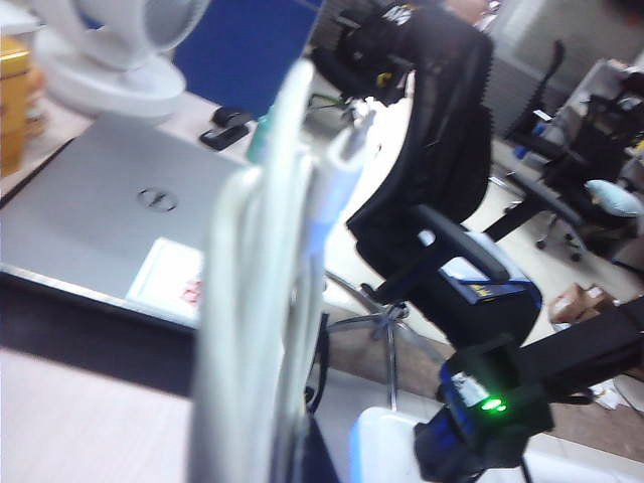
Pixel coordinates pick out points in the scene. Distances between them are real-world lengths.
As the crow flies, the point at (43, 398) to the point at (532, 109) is 395 cm.
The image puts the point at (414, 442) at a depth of 44 cm.
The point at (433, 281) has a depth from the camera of 119 cm.
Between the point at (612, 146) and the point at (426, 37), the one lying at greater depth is the point at (612, 146).
